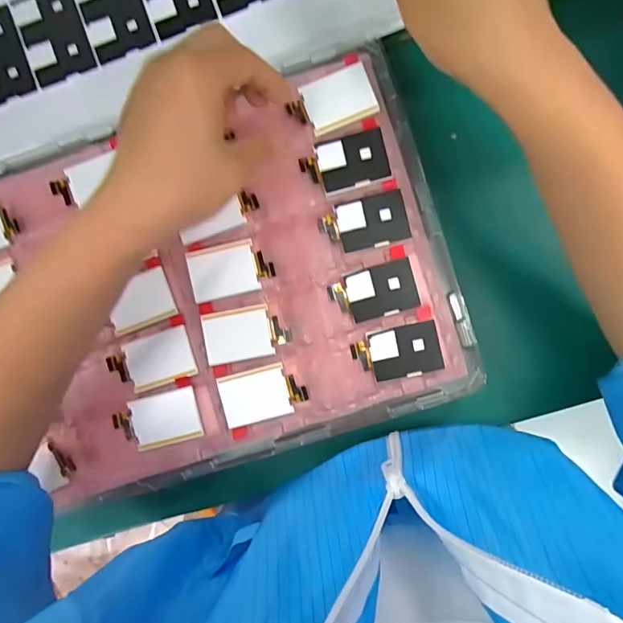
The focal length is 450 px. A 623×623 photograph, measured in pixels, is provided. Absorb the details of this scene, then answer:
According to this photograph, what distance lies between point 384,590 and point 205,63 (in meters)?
0.260

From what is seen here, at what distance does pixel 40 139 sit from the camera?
1.083ft

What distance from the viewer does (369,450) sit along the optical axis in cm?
28.3

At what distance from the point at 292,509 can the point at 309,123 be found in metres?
0.248

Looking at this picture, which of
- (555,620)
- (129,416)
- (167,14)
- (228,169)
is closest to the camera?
(555,620)

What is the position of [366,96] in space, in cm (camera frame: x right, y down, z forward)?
(3.8, -14.3, 31.3)

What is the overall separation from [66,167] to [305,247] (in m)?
0.175

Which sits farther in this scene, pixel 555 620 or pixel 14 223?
pixel 14 223

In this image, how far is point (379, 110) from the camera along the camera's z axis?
314 mm

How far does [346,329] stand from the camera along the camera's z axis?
307 mm

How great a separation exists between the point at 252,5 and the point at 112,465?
340 millimetres

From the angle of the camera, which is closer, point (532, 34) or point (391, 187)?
point (532, 34)

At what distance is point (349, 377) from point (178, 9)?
290mm

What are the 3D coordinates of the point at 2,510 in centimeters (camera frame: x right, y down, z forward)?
(-14.8, 9.6, 21.5)

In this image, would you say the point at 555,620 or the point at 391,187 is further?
the point at 391,187

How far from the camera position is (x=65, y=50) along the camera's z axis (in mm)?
343

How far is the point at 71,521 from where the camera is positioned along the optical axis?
1.275 ft

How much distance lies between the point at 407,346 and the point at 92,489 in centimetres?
23.9

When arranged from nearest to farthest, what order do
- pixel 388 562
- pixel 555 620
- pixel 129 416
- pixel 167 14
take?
pixel 555 620, pixel 388 562, pixel 129 416, pixel 167 14

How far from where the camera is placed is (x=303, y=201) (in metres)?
0.316

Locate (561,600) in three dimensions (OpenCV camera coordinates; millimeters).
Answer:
(78, 90, 134)

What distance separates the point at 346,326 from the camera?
0.307 m

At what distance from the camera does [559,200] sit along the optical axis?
0.252 meters
